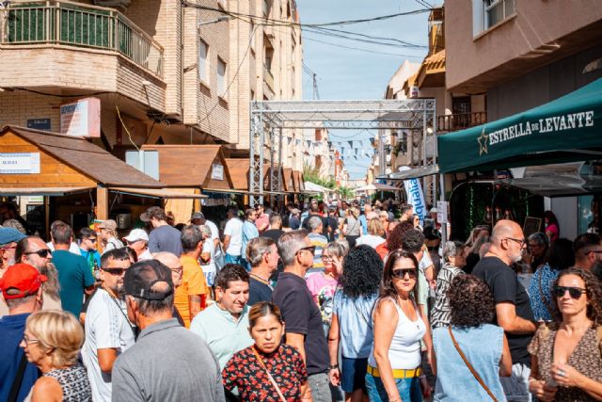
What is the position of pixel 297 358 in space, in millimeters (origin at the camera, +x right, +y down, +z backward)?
(-20, 946, -3631)

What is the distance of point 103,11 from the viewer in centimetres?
1377

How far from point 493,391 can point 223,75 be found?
858 inches

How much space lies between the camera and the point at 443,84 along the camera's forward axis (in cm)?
2866

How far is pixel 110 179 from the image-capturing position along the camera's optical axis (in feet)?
33.6

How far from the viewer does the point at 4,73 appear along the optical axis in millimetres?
12945

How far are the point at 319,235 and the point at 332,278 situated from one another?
3.40 metres

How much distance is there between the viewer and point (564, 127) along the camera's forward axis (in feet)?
16.3

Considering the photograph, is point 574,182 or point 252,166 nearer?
point 574,182

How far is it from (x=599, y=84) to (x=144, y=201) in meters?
12.2

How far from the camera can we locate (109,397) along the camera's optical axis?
156 inches

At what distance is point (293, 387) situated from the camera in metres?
3.53

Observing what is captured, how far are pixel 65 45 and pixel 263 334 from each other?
11471 mm

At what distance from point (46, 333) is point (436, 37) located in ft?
100

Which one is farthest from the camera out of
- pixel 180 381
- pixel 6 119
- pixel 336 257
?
pixel 6 119

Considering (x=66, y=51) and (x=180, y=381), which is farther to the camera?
(x=66, y=51)

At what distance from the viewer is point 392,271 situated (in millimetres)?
4289

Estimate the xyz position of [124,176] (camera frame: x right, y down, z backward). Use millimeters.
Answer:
(-3244, -450, -11086)

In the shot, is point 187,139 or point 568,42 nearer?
point 568,42

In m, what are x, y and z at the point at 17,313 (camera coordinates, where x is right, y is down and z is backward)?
(-1.77, 0.70, -3.77)

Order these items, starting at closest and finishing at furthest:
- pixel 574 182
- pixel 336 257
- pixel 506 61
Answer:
pixel 336 257, pixel 574 182, pixel 506 61

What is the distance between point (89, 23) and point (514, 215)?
33.3ft

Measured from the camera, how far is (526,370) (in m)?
4.50
